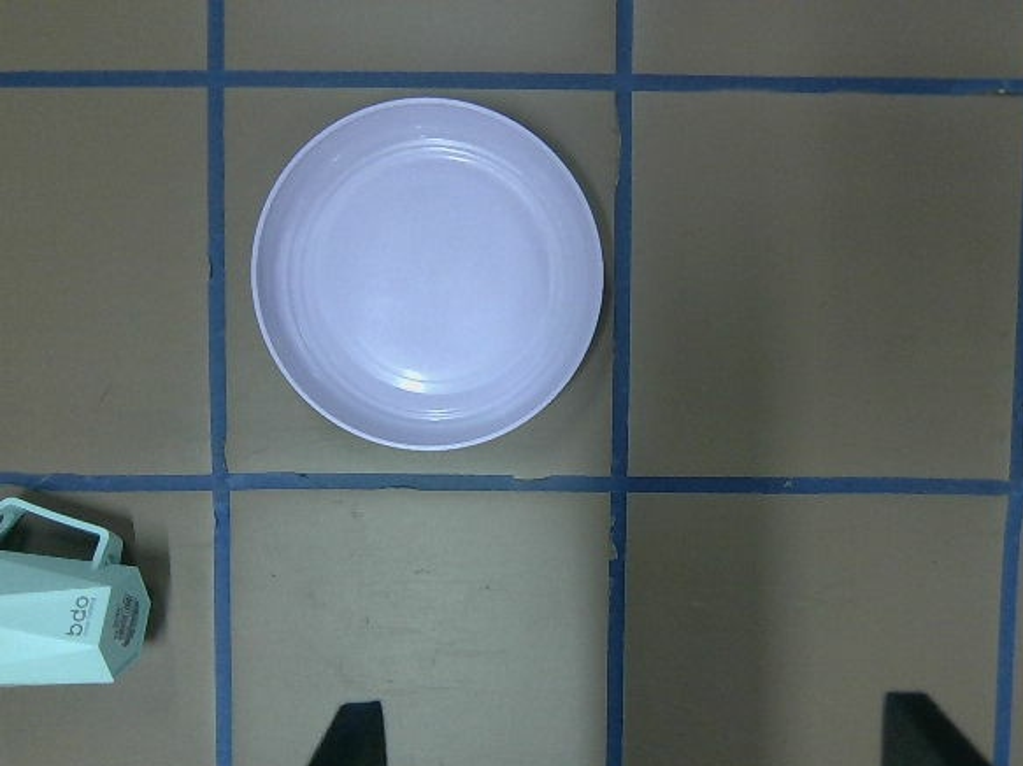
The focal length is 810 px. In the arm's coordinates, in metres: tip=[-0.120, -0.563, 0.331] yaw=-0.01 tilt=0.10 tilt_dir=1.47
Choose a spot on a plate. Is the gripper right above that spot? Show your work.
Plate: pixel (430, 263)
Where the gripper would land: (586, 512)
Offset right in the picture ≈ -0.092 m
Offset up in the picture ≈ 0.151 m
Picture right, in the arm's axes = (cos(yaw), sin(yaw)) = (cos(-0.01), sin(-0.01)) = (1.000, -0.010)
Picture up, in the arm's axes = (-sin(yaw), cos(yaw)) = (0.010, 1.000)
Move = offset right · picture right + offset up · picture up = -0.092 · (1.000, -0.010) + 0.151 · (0.010, 1.000) = (-0.090, 0.152) m
Goal = tip + move = (-0.120, -0.563) + (-0.090, 0.152) = (-0.210, -0.411) m
Length of the move = √((-0.090)² + 0.152²) = 0.177 m
Lined up (within 0.02 m)? 0.177 ≥ 0.02, so no
